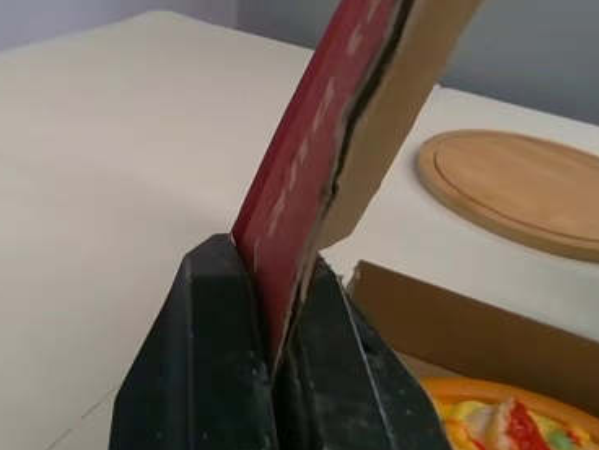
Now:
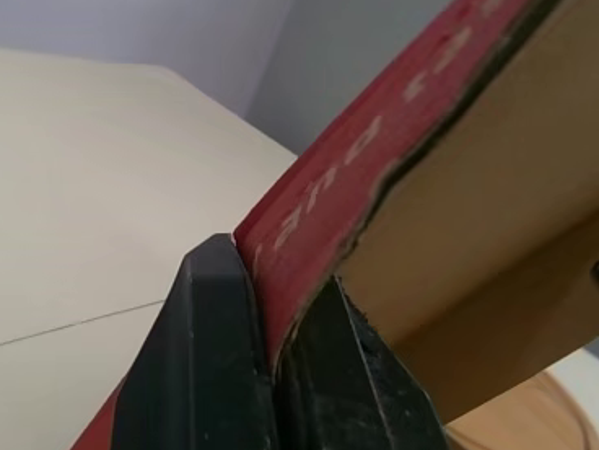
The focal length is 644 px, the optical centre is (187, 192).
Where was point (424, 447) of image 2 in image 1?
on the gripper
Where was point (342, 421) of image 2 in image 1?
on the gripper
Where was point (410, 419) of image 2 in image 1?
on the gripper
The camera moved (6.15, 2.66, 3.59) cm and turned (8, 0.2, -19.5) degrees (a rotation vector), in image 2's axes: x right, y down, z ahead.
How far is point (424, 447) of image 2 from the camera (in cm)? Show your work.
Same point in image 1: it moves with the camera, so can't triangulate
Depth by eye ≈ 6.0 cm
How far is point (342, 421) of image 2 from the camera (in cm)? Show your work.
Same point in image 1: it moves with the camera, so can't triangulate
Depth by eye ≈ 5.9 cm
